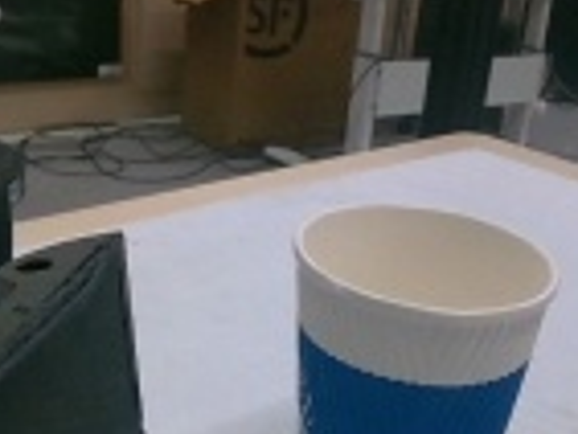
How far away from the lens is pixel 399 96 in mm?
2457

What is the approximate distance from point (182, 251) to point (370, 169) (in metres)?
0.21

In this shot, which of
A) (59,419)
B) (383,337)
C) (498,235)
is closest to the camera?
(59,419)

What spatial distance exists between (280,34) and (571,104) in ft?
6.18

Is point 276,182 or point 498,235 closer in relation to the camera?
point 498,235

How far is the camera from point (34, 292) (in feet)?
0.30

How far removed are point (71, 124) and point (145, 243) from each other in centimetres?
256.1

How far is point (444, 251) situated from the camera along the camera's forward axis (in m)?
0.29

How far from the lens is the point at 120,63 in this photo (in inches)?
117.74

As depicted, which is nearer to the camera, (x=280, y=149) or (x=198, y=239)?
(x=198, y=239)

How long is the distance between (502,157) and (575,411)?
1.270ft

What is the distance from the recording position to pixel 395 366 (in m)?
0.23

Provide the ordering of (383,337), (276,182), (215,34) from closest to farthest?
1. (383,337)
2. (276,182)
3. (215,34)

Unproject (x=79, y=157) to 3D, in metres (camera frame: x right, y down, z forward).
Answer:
(-0.593, -0.167, 2.659)

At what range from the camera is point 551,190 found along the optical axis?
2.078 ft

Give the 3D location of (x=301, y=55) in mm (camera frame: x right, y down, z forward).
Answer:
(45, -497, 2805)

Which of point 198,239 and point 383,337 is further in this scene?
point 198,239

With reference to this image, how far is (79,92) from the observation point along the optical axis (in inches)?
115.26

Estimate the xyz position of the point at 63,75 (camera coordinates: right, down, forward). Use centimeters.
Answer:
(-68.8, -43.4, 288.4)

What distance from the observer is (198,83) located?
2.83 meters

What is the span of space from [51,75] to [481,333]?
9.131 ft

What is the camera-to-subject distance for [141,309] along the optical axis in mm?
406

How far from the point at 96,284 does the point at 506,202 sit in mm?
528
